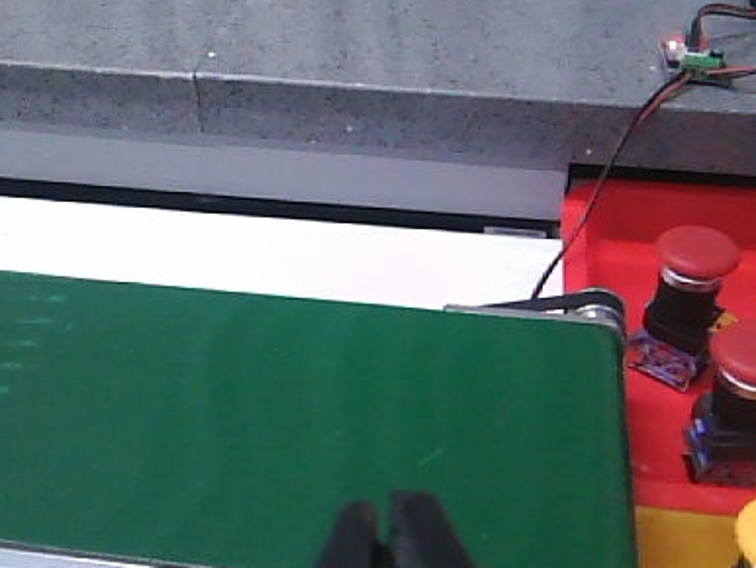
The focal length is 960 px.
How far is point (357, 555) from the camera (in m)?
0.096
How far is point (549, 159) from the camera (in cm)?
55.6
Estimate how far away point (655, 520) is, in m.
0.387
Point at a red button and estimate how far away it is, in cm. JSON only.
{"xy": [700, 253], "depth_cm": 44.4}
